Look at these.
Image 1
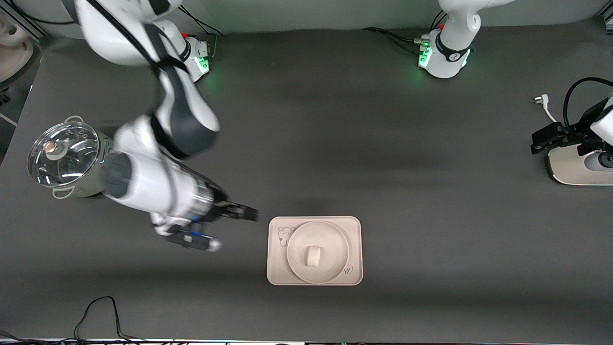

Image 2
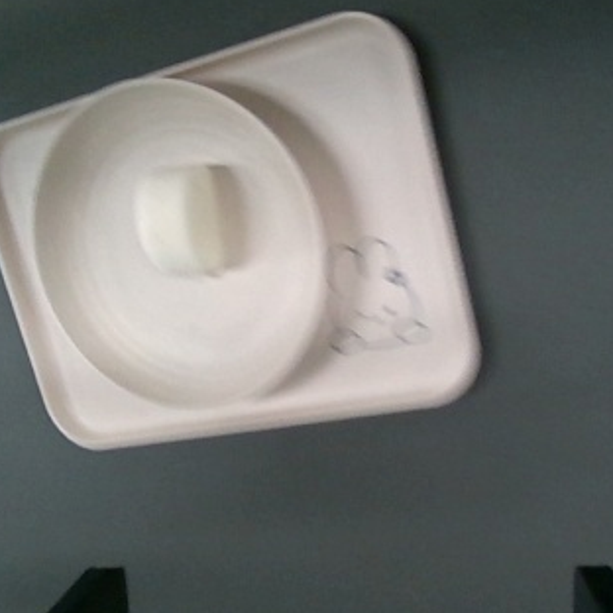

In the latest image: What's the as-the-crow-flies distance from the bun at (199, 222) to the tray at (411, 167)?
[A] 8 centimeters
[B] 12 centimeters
B
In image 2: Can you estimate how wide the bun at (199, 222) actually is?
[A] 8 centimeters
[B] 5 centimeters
B
